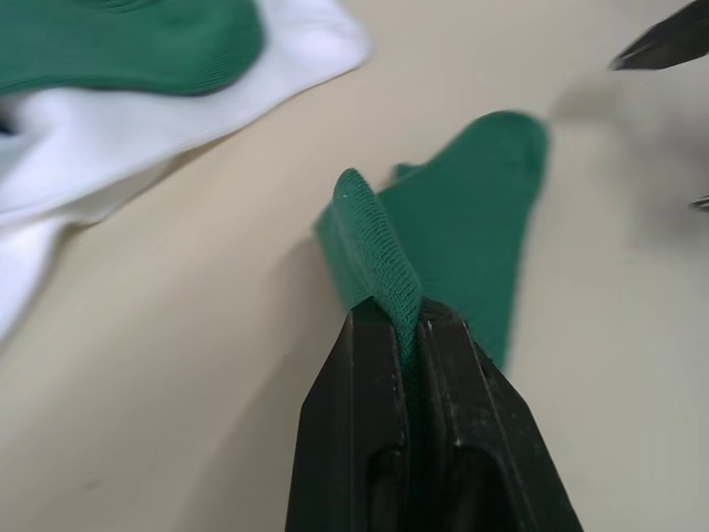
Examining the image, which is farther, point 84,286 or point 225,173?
point 225,173

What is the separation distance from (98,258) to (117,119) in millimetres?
47

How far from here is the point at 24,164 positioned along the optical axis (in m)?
0.12

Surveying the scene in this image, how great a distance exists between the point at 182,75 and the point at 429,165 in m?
0.10

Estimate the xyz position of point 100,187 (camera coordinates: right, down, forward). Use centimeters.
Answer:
(-7.4, -2.2, 12.6)

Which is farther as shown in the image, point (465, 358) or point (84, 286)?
point (84, 286)

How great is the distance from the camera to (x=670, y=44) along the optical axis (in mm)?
191

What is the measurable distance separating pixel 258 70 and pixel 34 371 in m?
0.14

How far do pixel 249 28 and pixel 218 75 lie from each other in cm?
3.7

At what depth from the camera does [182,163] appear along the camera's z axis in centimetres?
15.0

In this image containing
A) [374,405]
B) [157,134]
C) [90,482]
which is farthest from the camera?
[157,134]

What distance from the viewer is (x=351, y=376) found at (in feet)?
0.21

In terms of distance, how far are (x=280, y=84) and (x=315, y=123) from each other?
2.4 centimetres

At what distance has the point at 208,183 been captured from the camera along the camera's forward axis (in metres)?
0.15

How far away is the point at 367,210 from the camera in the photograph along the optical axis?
0.305 ft

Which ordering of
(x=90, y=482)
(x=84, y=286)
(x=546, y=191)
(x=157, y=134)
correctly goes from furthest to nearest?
(x=546, y=191) > (x=157, y=134) > (x=84, y=286) > (x=90, y=482)

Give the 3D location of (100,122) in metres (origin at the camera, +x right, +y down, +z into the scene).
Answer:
(-0.079, -0.044, 0.134)

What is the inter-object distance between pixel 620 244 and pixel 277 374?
0.15 metres

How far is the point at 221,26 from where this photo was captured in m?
0.17

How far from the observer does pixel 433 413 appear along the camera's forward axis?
62mm

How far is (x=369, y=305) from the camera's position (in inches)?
3.14

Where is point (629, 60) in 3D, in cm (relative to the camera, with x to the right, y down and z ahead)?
(12.6, -9.4, 19.8)

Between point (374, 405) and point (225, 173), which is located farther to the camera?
point (225, 173)
